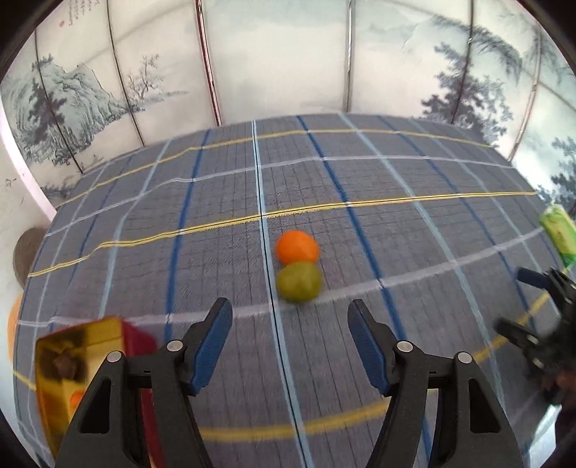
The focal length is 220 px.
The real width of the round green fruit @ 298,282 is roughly 3.6 centimetres.
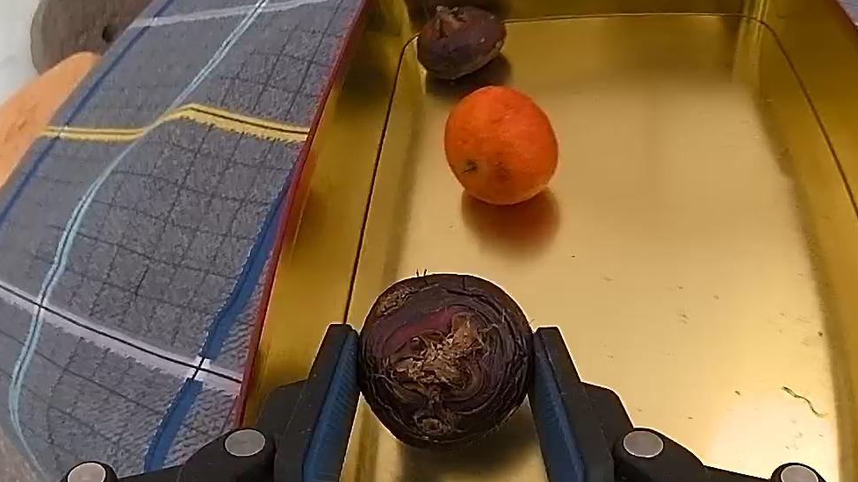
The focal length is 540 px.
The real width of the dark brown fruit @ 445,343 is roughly 3.6 centimetres.
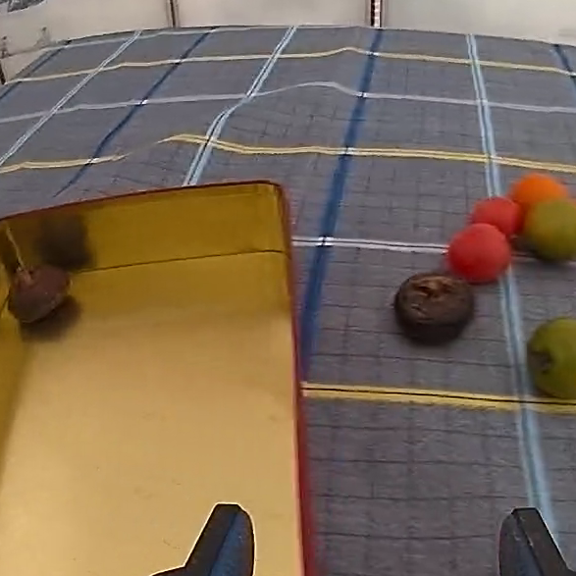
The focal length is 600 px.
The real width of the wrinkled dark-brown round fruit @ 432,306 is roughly 3.8 centimetres.
